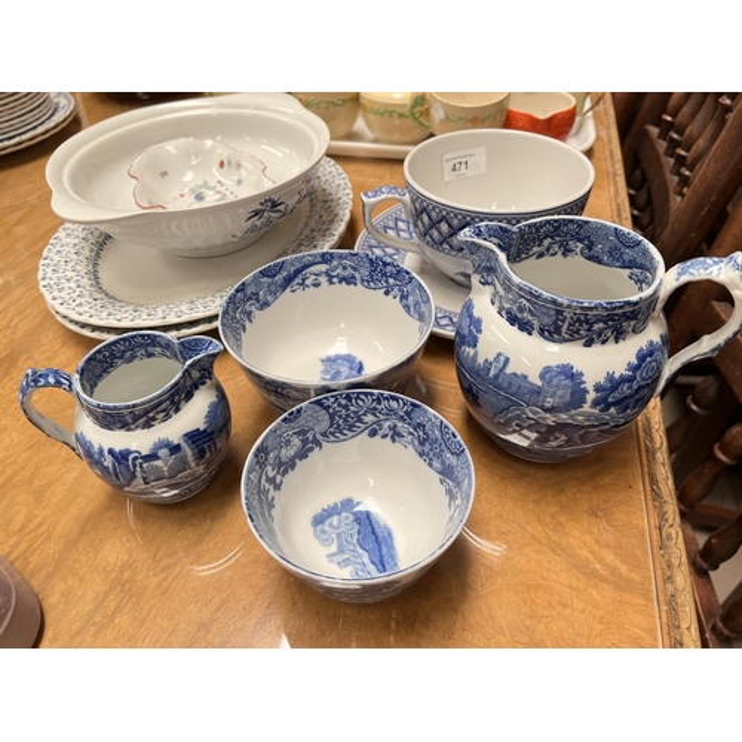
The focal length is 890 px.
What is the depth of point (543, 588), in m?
0.576
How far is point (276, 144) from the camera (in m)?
0.828
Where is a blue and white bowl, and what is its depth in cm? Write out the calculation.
Position in the image: (358, 493)
Edges: (245, 505), (474, 478)
Span in the image = sqrt((474 - 245)^2 + (505 - 478)^2) = 231 px
True span ≈ 15.4 cm
Distance from the camera = focal length * true span / span in the image = 890 * 15.4 / 231 = 59.3 cm
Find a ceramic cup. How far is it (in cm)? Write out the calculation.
Position in the image: (480, 189)
Edges: (364, 221), (586, 159)
Span in the image = sqrt((586 - 364)^2 + (221 - 159)^2) = 230 px
True span ≈ 19.6 cm
Distance from the camera = focal length * true span / span in the image = 890 * 19.6 / 230 = 75.8 cm
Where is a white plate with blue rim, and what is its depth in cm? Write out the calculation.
Position in the image: (175, 279)
Edges: (48, 303), (347, 220)
Span in the image = sqrt((347 - 48)^2 + (303 - 220)^2) = 310 px
True span ≈ 26.4 cm
Distance from the camera = focal length * true span / span in the image = 890 * 26.4 / 310 = 75.8 cm
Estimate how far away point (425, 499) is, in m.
0.599
